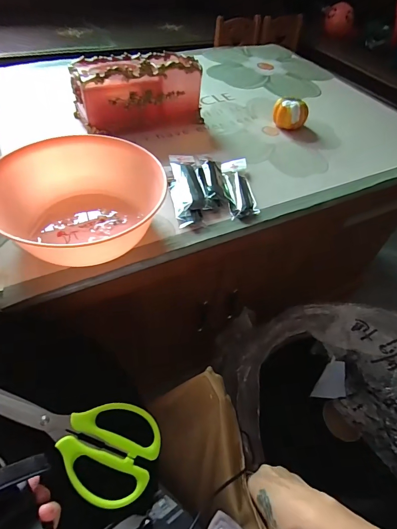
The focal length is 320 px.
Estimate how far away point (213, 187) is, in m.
0.575
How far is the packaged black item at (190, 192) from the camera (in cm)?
56.5
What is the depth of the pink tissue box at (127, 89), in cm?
71.1
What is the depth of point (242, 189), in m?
0.584
